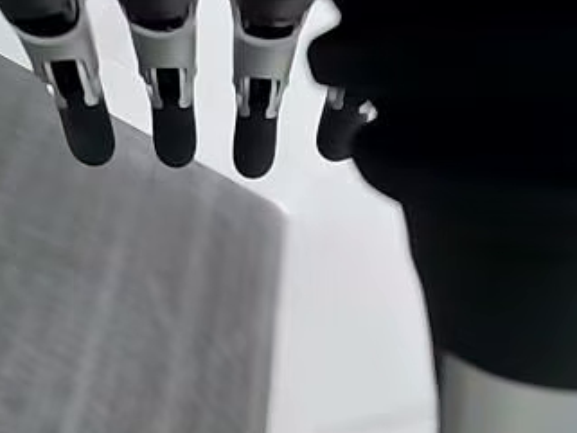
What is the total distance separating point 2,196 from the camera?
0.658m

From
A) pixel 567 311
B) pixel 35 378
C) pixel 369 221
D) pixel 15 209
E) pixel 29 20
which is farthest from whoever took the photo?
pixel 369 221

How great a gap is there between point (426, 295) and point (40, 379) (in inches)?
23.77

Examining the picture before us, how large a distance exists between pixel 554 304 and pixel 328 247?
824mm

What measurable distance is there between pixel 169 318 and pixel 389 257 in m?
0.294

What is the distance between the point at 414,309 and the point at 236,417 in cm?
26.0

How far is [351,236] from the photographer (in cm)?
83.1

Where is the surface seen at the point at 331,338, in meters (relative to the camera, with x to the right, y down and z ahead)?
(0.059, 0.172, 0.772)

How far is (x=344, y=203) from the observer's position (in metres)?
0.892

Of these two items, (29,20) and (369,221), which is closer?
(29,20)

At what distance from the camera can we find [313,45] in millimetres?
71

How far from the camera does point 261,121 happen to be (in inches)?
6.96

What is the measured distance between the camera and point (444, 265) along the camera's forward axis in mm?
67

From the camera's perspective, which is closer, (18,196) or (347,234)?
(18,196)

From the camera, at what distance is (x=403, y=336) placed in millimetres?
649

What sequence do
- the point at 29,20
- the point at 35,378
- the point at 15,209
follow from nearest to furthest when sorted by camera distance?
1. the point at 29,20
2. the point at 35,378
3. the point at 15,209

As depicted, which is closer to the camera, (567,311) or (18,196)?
(567,311)

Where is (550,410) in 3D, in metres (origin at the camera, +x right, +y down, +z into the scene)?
(0.030, 0.023, 0.065)

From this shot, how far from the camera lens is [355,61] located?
0.064 m

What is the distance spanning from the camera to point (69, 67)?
14.8 cm

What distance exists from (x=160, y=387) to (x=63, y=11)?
586mm

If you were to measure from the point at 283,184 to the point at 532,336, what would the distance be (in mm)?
889

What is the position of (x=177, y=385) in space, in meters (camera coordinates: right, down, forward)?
(-0.137, 0.208, 0.663)
